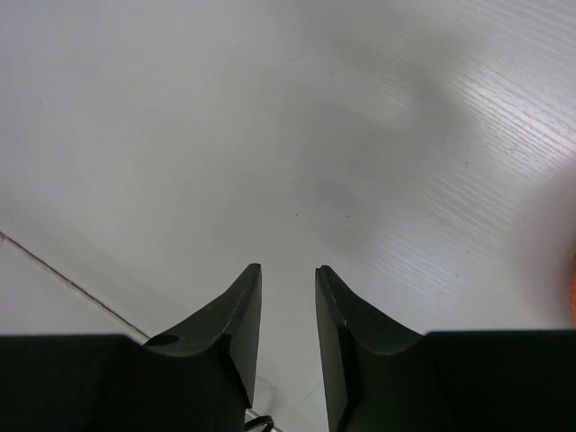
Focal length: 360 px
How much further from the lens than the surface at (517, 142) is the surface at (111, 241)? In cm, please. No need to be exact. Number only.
15
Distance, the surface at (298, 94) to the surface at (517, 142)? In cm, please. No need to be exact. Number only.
14
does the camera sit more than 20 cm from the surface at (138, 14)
Yes.
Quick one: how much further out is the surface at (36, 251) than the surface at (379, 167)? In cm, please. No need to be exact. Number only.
17
